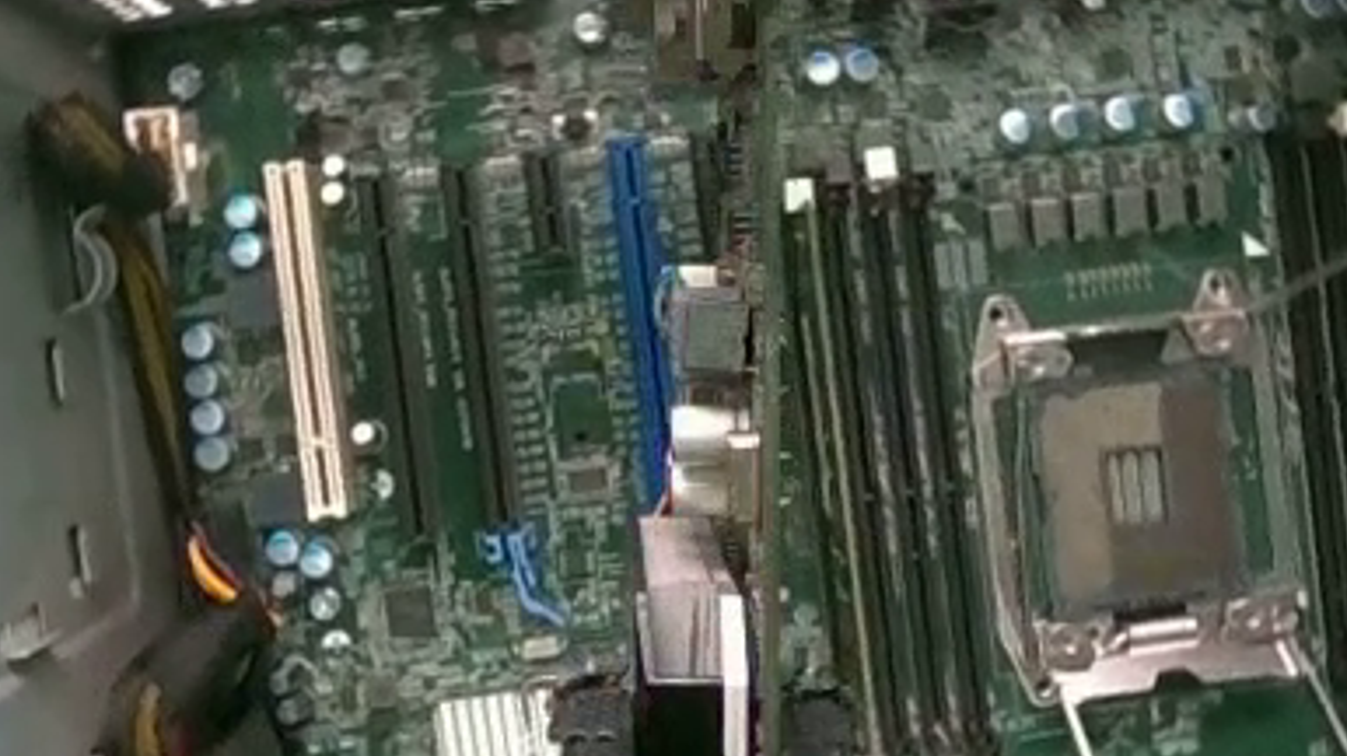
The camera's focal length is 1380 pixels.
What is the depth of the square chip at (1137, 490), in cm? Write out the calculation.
True size ≈ 5.8 cm
Edge pixels: (1125, 379), (1150, 612)
Size in pixels = √((1150 - 1125)² + (612 - 379)²) = 234 px
Depth = focal length × true size / size in pixels = 1380 × 5.8 / 234 = 34.2 cm
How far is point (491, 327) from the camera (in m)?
0.338
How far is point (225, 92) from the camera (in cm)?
34.0
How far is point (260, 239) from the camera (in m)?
0.333
